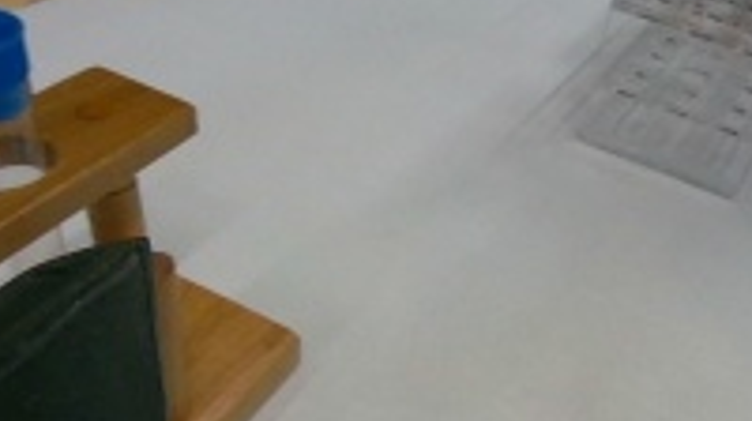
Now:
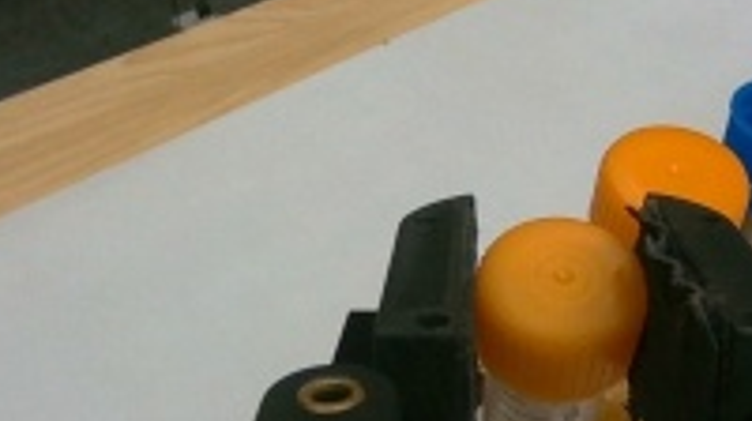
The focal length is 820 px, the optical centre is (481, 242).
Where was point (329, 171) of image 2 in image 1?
out of view
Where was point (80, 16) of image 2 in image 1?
out of view
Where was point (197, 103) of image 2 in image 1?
out of view
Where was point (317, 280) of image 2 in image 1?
out of view
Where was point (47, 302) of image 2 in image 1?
out of view
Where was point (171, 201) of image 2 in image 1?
out of view
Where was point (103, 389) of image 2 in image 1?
out of view
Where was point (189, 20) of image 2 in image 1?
out of view
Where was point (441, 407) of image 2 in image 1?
on the gripper
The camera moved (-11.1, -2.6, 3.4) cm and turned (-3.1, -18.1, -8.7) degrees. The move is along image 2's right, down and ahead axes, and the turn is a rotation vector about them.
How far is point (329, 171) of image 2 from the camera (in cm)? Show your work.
Match in image 1: out of view, so can't triangulate
Estimated depth: about 30.0 cm
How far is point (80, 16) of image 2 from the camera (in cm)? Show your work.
Match in image 1: out of view, so can't triangulate
Estimated depth: about 152.7 cm
